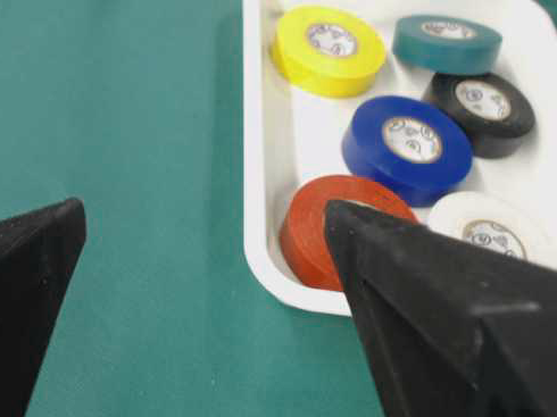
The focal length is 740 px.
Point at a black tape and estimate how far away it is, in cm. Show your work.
Pixel: (496, 136)
Edges: (452, 75), (518, 146)
Size in pixels = √((518 - 452)² + (146 - 75)²) = 97 px
True size ≈ 6.2 cm
Distance = focal length · true size / size in pixels = 740 · 6.2 / 97 = 47.3 cm
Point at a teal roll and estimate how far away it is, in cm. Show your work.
Pixel: (442, 44)
Edges: (394, 36), (497, 54)
Size in pixels = √((497 - 394)² + (54 - 36)²) = 105 px
True size ≈ 6.7 cm
Distance = focal length · true size / size in pixels = 740 · 6.7 / 105 = 47.2 cm
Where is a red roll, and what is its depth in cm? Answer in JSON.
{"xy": [304, 244], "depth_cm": 37.1}
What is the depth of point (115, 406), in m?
0.322
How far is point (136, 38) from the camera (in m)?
0.487
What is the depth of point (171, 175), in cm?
41.5
